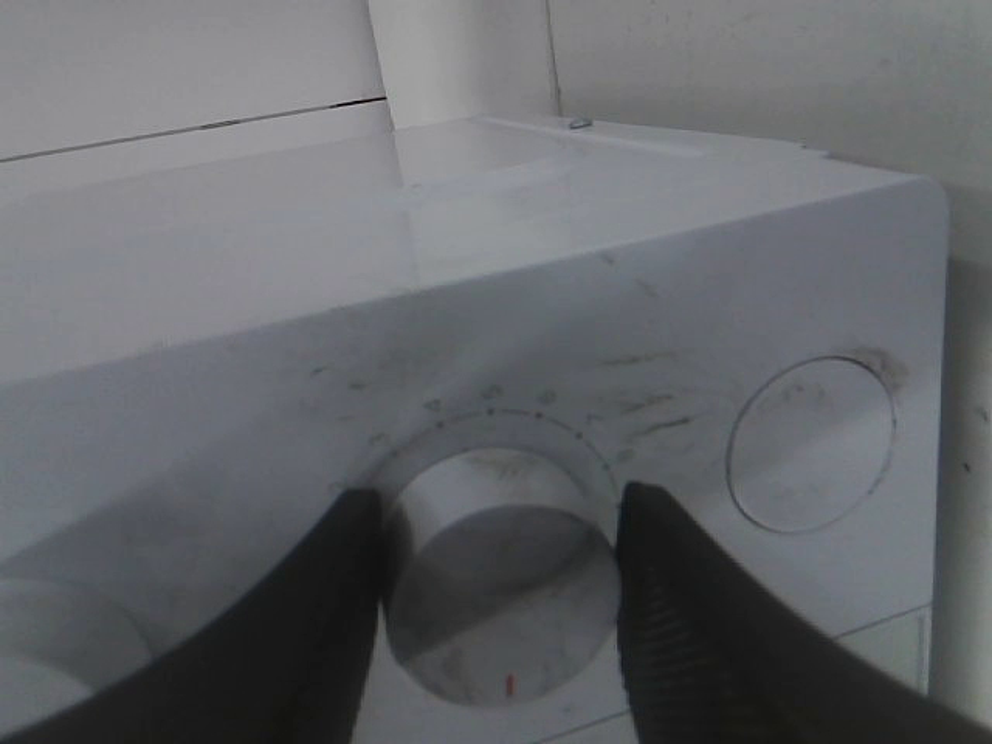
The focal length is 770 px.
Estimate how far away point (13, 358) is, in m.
0.112
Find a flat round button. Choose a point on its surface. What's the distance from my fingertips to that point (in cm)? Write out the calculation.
Where the fingertips would meet: at (496, 543), depth ~ 12.0 cm
Flat round button: at (811, 445), depth ~ 14.4 cm
Ahead = object depth - fingertip depth = 14.4 - 12.0 = 2.4 cm
Right of the fingertips ~ 5.8 cm
Down from the fingertips ~ -1.2 cm
Total distance = sqrt(ahead**2 + right**2 + down**2) = sqrt(2.4**2 + 5.8**2 + (-1.2)**2) = 6.4 cm
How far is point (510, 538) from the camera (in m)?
0.113
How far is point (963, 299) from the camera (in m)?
0.163
